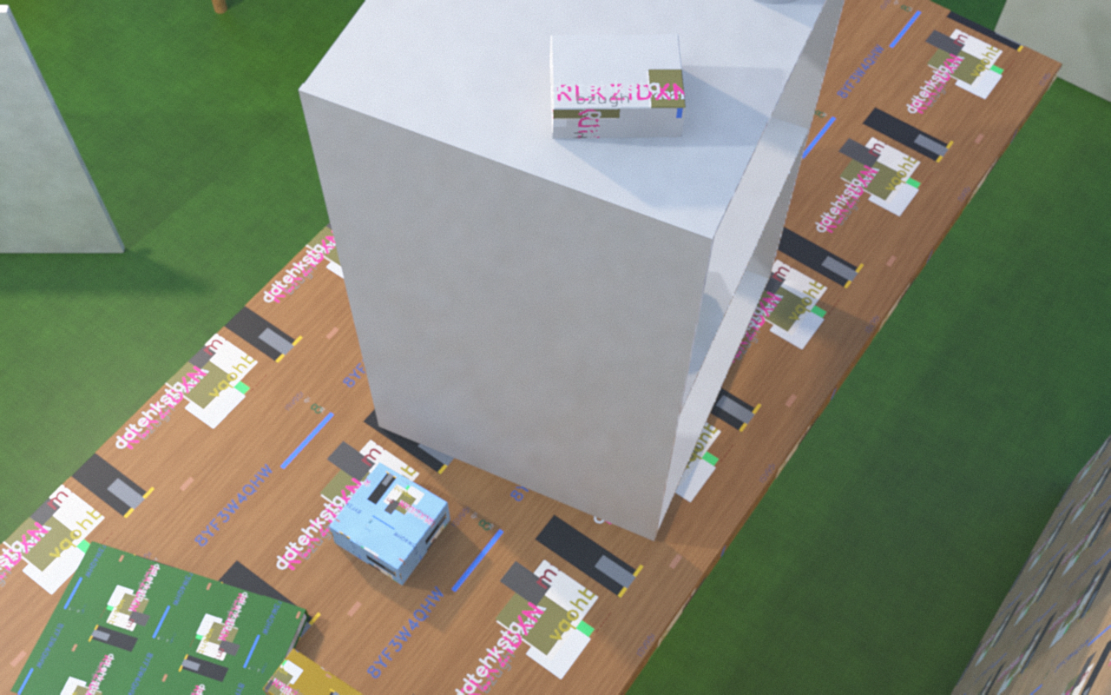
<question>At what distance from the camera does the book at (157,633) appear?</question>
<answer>1.2 m.</answer>
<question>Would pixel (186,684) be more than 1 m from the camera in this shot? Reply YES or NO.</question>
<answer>YES.</answer>
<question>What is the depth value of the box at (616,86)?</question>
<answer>0.9 m.</answer>
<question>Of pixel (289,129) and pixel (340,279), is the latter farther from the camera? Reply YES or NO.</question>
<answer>NO.</answer>
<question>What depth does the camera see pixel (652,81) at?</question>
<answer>0.9 m.</answer>
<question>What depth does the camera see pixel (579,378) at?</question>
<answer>1.1 m.</answer>
